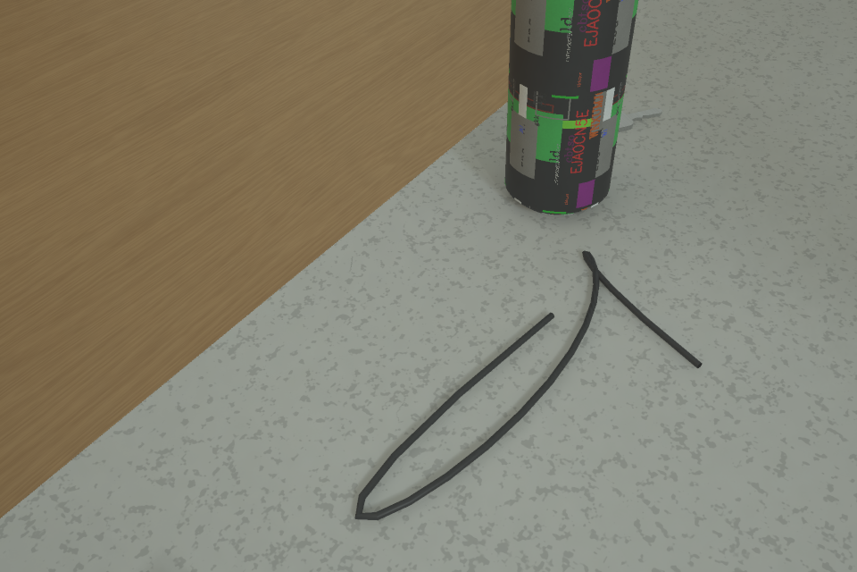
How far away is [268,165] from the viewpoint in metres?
2.045

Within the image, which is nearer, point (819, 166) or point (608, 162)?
point (608, 162)

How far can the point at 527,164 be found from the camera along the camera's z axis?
406mm

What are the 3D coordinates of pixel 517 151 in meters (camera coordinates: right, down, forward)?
(0.049, -0.074, 0.407)

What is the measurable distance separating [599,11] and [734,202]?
15.5 centimetres

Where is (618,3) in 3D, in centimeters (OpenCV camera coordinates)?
(8.8, -13.1, 34.0)

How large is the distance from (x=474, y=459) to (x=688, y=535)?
0.087 metres

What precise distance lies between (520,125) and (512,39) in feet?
0.147

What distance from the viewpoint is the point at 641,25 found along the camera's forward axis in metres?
0.605

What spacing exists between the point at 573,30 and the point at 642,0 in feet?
1.130

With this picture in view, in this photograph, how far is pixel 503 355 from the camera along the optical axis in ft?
1.136

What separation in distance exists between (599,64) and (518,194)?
3.61 inches

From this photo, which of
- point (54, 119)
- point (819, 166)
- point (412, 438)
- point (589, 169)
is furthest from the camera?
point (54, 119)

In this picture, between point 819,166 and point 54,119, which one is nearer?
point 819,166

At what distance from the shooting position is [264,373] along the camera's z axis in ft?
1.144

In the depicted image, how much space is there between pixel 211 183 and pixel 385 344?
1.757 meters

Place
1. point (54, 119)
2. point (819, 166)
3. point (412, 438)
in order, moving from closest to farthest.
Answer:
point (412, 438), point (819, 166), point (54, 119)

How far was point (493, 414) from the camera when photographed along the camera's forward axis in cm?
32.6

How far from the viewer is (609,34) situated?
349 mm

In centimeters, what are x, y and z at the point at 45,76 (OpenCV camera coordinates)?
(-130.3, -71.2, 250.0)

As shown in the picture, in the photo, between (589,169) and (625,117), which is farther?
(625,117)

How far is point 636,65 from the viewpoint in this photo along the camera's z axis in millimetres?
555

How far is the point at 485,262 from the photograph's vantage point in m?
0.400
